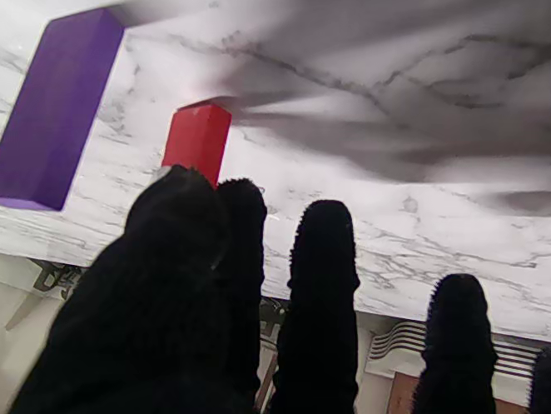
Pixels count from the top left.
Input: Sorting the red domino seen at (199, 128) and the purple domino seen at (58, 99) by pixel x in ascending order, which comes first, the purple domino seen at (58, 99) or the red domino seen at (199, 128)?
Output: the purple domino
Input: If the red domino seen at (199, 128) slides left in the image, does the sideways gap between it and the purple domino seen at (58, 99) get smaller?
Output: yes
